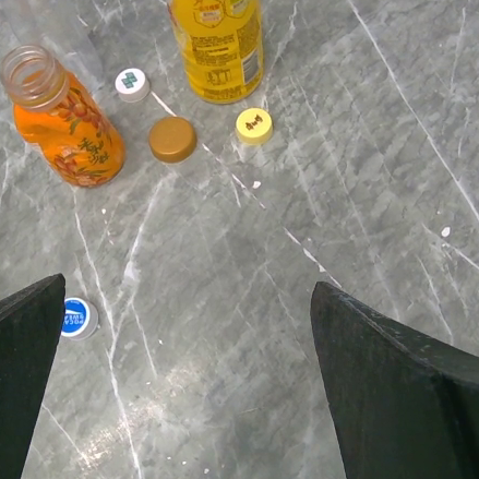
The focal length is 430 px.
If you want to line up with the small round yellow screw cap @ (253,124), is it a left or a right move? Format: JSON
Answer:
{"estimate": "right"}
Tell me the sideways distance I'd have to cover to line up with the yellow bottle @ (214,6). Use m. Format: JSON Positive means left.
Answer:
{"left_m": -0.009}
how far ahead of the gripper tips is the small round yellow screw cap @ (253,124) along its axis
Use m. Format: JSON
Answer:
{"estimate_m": 0.214}
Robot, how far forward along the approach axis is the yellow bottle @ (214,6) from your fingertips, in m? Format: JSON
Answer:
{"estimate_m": 0.219}
